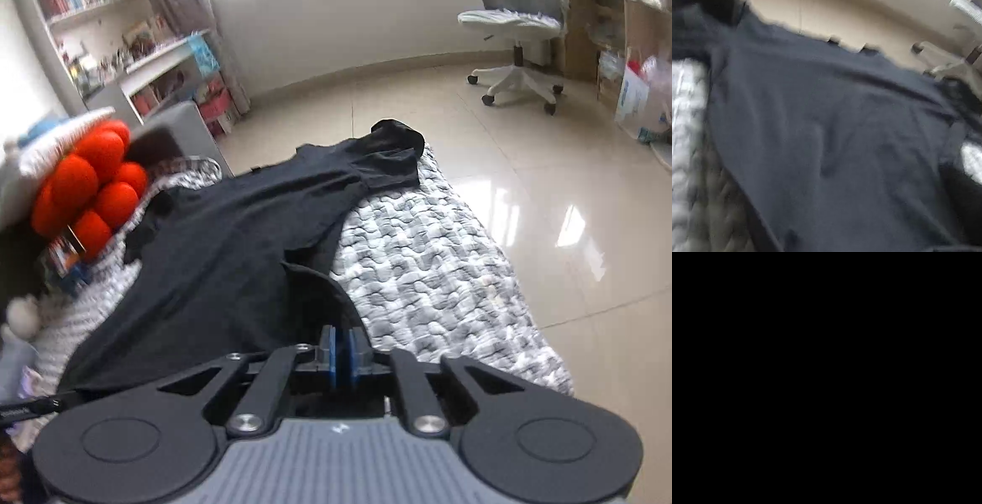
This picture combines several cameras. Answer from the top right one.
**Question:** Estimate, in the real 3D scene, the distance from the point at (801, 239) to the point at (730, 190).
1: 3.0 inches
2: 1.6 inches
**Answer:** 1

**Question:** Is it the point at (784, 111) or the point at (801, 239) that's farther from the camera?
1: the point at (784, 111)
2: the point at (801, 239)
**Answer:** 1

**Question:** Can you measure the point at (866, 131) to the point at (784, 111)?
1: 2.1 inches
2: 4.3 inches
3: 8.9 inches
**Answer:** 2

